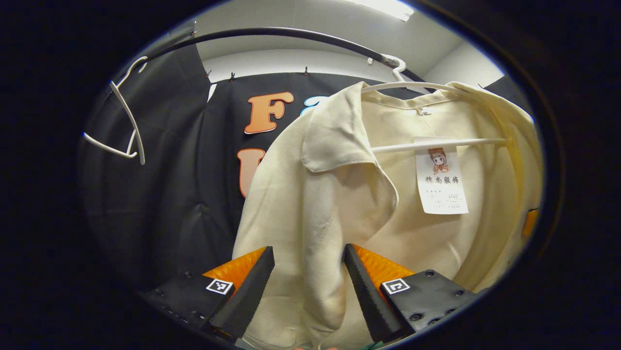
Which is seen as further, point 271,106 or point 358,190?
point 271,106

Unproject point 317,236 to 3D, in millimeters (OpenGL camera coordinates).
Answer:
(6, -52, -110)

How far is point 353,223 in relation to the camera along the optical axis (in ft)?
0.404

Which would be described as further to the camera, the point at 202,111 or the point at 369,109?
the point at 202,111

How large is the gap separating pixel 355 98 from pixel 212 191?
80.5 centimetres

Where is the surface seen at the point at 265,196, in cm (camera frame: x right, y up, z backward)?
(-3.9, -1.9, -13.3)

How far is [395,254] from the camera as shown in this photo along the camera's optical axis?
0.125 metres

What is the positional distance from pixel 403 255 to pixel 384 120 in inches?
6.81

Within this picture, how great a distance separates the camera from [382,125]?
0.499 ft

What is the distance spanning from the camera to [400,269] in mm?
73

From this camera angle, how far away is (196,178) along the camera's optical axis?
0.659m

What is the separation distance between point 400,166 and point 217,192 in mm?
806

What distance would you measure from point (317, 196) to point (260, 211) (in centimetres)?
5.3

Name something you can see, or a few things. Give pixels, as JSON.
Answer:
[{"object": "empty white hanger", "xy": [127, 127]}, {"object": "black rail", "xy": [271, 31]}, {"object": "bright light strip", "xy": [388, 8]}]

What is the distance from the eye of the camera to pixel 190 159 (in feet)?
2.093

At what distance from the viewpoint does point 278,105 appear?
2.514 ft

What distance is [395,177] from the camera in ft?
0.474

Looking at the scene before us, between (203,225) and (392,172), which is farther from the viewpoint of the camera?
(203,225)
